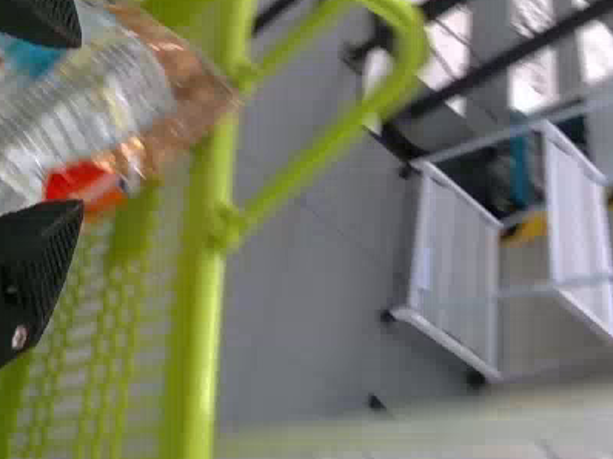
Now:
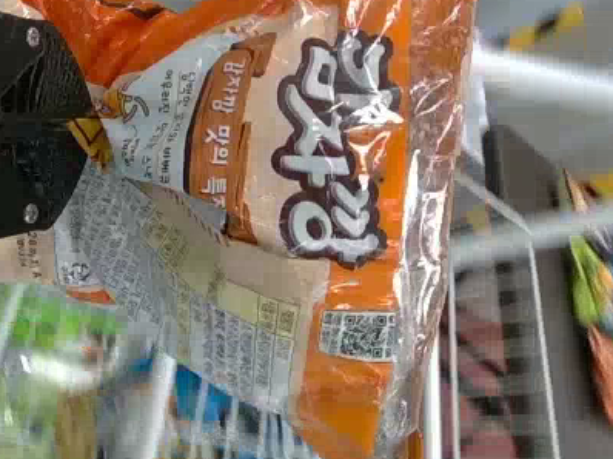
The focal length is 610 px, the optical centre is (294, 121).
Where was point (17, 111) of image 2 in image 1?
moved
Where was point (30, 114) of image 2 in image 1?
moved
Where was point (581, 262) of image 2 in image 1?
out of view
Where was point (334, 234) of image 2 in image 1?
out of view
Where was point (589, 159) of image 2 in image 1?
out of view
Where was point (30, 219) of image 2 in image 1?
on the gripper
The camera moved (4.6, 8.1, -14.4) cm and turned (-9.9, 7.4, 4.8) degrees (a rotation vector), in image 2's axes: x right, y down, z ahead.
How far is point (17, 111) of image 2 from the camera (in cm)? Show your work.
Same point in image 1: it moved, so can't triangulate
Depth ≈ 15.0 cm
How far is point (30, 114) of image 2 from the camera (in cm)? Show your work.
Same point in image 1: it moved, so can't triangulate
Depth ≈ 15.3 cm
